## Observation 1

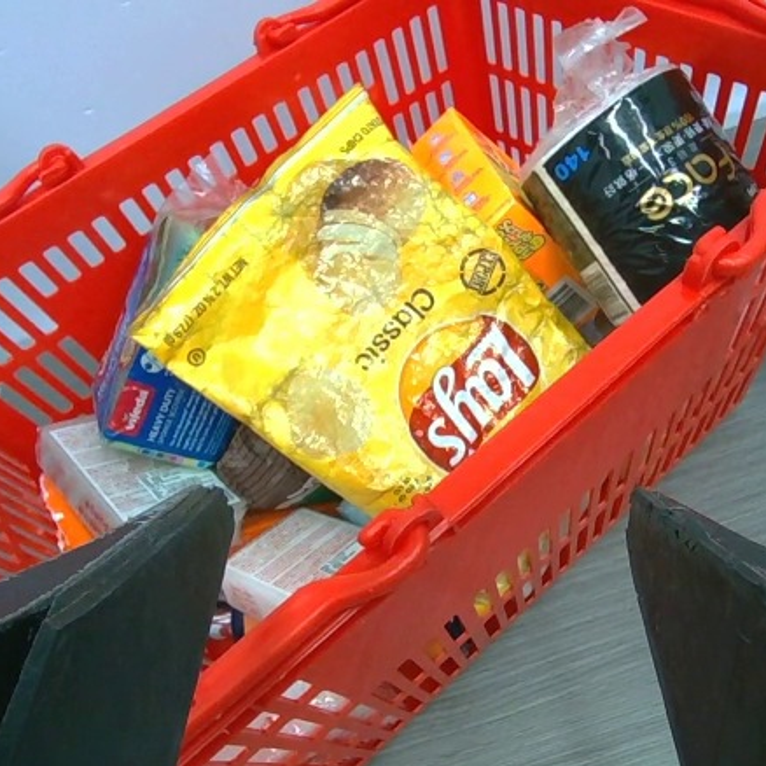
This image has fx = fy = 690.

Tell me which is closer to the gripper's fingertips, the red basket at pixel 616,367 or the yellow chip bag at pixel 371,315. The red basket
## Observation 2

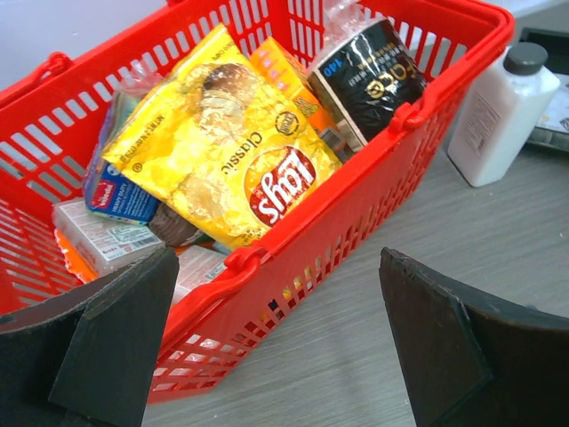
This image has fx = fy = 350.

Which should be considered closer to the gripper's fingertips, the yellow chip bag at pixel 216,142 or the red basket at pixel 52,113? The yellow chip bag
